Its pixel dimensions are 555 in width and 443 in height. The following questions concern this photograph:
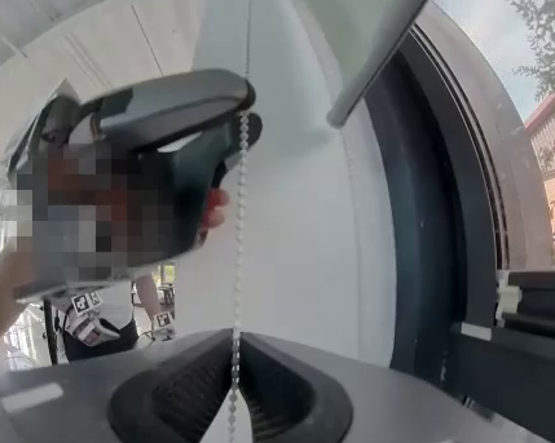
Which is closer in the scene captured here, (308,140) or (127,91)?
(127,91)

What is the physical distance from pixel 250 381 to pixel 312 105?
26.3cm

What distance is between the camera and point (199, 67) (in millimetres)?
209

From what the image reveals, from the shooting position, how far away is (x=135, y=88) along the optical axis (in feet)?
0.305

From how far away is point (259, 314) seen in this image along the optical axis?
16.0 cm

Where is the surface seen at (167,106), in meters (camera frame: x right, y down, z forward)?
(-0.061, -0.070, 0.095)

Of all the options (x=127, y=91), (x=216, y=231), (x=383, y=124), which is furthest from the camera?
(x=383, y=124)

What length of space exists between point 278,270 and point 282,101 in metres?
0.190

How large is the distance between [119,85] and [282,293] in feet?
8.198

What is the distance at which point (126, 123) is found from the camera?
3.48 inches

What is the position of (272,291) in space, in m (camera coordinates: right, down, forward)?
(-0.003, 0.062, 0.169)

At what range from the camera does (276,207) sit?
7.38 inches

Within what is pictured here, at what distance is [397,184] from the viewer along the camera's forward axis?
0.198 metres

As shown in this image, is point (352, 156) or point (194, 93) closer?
point (194, 93)

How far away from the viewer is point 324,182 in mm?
200

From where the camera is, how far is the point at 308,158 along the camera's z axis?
20.4 cm

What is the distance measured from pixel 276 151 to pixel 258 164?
0.079 feet

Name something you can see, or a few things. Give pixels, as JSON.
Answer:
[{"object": "bead chain", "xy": [239, 236]}]
